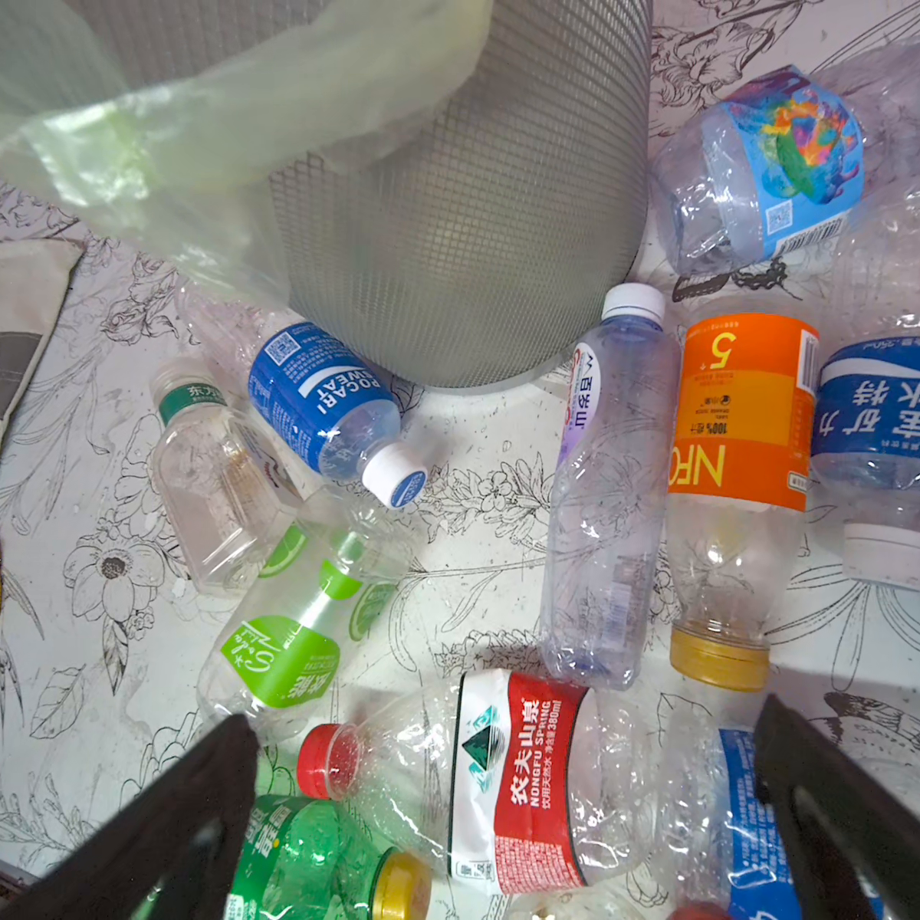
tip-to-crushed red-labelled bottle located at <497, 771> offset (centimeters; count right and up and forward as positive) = (-0.6, -14.2, +8.9)
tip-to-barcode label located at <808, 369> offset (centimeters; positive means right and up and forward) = (+13.0, +1.7, +15.5)
